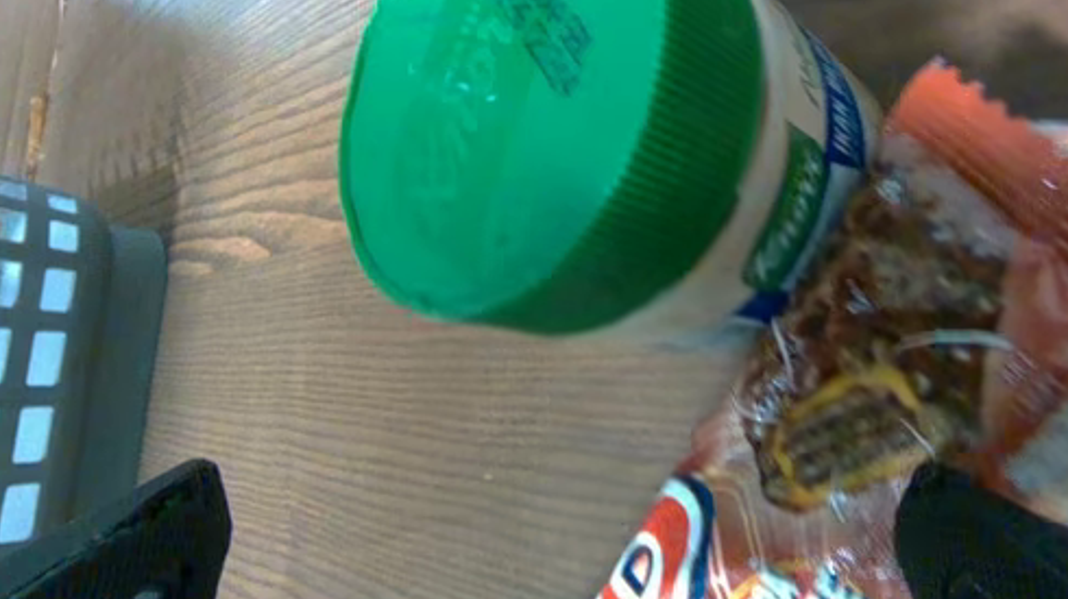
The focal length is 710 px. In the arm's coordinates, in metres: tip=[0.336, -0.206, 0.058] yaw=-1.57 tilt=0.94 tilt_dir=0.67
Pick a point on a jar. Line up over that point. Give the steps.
Jar: pixel (574, 101)
Spot straight below the gripper: (687, 486)
Offset right in the picture ≈ 0.016 m, after correcting for the viewing angle (in raw pixels, the point is left of the landing spot)
Offset up in the picture ≈ 0.049 m
Picture right, in the arm's axes = (cos(yaw), sin(yaw)) = (cos(-1.57), sin(-1.57)) = (0.001, -1.000)
Picture up, in the arm's axes = (-sin(yaw), cos(yaw)) = (1.000, 0.001)
Move = offset right · picture right + offset up · picture up = 0.016 · (0.001, -1.000) + 0.049 · (1.000, 0.001) = (0.049, -0.016) m
Goal = tip + move = (0.336, -0.206) + (0.049, -0.016) = (0.385, -0.222) m
Length of the move = √(0.049² + (-0.016)²) = 0.052 m
Lined up before the move (within 0.02 m)? 0.052 ≥ 0.02, so no
